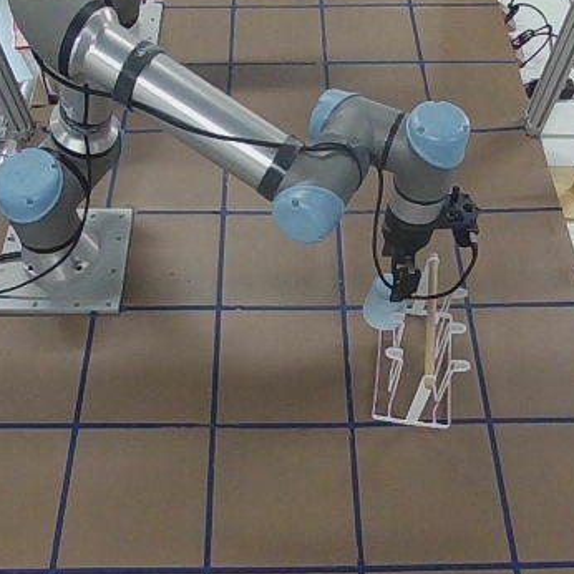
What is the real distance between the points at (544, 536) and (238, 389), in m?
0.554
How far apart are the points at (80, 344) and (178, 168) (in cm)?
47.1
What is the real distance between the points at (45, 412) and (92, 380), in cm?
9.5
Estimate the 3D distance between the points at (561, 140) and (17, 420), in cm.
138.1
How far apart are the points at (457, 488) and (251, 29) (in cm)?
127.2
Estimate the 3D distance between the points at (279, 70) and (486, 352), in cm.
88.2
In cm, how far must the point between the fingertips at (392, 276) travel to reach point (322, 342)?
20.4
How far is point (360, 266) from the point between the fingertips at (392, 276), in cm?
22.4
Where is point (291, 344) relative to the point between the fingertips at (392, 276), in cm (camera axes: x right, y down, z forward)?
-16.4, 11.3, 13.4
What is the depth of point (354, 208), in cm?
130.2
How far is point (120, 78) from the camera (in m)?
0.694
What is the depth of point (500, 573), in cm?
93.6
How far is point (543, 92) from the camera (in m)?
1.319
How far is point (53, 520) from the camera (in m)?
0.980
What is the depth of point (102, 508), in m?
0.992
